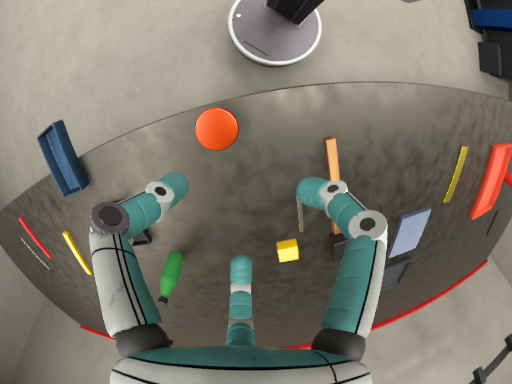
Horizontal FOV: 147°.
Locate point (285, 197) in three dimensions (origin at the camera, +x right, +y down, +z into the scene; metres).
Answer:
(0.076, 0.014, 0.508)

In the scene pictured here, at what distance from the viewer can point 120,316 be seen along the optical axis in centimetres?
3.5

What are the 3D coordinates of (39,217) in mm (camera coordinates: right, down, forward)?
(-1017, 120, 527)

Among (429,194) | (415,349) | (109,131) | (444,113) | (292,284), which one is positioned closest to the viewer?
(444,113)

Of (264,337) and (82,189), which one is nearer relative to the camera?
(82,189)

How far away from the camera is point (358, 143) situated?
1.425ft

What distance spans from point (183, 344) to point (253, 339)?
1.797 meters

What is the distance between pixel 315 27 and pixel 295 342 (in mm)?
2135

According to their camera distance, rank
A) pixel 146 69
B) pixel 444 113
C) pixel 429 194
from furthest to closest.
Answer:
pixel 146 69 > pixel 429 194 > pixel 444 113

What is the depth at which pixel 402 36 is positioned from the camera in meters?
0.911

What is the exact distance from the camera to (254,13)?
75.1 centimetres

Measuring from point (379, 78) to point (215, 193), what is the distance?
148.6 centimetres

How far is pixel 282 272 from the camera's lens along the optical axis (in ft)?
2.231

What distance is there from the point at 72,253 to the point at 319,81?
1.774 m

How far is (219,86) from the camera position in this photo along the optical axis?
3.852 feet

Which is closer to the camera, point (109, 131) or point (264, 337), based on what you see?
point (264, 337)

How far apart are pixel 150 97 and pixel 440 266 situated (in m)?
2.325

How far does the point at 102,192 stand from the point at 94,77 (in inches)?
51.83

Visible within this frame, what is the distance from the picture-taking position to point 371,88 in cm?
36.2

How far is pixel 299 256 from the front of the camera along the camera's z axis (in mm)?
636

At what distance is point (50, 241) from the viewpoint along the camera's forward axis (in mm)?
608

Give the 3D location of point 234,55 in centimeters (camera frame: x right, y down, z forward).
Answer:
(-13.8, -87.8, 106.7)

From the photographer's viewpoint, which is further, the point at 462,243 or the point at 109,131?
the point at 109,131
